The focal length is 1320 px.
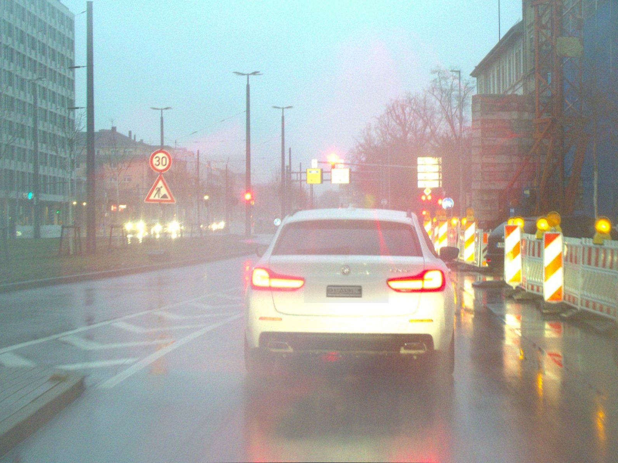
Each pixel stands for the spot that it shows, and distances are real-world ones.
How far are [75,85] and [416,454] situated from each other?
24.7m

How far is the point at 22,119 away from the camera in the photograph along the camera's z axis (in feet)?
109

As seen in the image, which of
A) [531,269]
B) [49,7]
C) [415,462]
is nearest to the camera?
[415,462]

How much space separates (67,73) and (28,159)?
2380mm

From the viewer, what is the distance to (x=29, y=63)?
3314 centimetres

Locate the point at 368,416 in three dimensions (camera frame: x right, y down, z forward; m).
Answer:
(0.46, 1.43, 10.30)

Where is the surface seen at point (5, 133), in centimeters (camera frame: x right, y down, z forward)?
(-834, -267, 3639)

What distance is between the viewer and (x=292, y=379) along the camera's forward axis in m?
10.4

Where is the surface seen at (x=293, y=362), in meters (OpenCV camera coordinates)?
(-0.12, 1.03, 10.42)

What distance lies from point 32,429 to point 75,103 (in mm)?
25935

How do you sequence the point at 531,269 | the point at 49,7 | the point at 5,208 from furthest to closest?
the point at 5,208 → the point at 49,7 → the point at 531,269

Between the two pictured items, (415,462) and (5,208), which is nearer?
(415,462)

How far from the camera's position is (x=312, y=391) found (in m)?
10.3

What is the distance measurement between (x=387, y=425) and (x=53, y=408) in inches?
105

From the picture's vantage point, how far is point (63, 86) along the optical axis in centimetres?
3339

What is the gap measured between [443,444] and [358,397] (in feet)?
2.46

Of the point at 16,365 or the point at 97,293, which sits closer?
the point at 16,365

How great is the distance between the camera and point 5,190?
3649 cm

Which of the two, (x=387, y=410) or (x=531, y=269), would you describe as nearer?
(x=387, y=410)

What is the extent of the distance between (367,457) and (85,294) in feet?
79.0

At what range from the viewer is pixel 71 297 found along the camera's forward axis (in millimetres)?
33590

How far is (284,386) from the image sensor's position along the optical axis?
1038 cm

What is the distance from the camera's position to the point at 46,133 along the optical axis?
3347 centimetres
